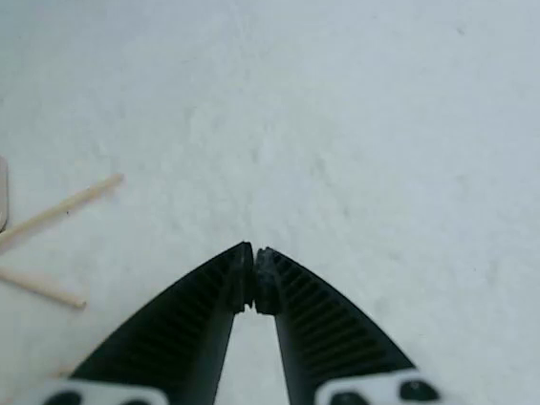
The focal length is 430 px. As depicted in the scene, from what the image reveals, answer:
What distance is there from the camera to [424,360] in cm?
20.9

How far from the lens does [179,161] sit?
0.28 metres

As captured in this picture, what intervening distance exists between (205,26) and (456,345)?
0.927 feet

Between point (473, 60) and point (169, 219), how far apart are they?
0.747 ft

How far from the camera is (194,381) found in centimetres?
8.5

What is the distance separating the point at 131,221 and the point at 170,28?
0.17 meters

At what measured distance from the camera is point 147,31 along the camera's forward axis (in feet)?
1.13

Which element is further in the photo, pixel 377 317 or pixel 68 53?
pixel 68 53

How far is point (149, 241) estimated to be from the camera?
0.847 feet

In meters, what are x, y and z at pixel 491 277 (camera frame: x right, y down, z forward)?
(0.116, 0.039, 0.223)

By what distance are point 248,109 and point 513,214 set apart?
17.6 cm

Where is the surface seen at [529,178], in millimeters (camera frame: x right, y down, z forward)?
(150, -14, 246)

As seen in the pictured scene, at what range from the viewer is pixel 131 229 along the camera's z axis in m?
0.26

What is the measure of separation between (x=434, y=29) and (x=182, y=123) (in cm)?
19.2

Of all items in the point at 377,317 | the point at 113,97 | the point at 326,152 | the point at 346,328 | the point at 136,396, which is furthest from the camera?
the point at 113,97

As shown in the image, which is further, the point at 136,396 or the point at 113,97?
the point at 113,97

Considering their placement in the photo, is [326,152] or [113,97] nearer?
[326,152]

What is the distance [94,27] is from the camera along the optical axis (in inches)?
13.96

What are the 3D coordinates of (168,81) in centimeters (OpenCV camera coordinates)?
(-7.3, -8.8, 31.6)

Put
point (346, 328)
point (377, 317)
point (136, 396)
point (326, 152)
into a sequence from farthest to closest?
1. point (326, 152)
2. point (377, 317)
3. point (346, 328)
4. point (136, 396)

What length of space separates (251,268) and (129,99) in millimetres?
222

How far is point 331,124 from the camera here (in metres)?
0.28

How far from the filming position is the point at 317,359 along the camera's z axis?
0.09 metres
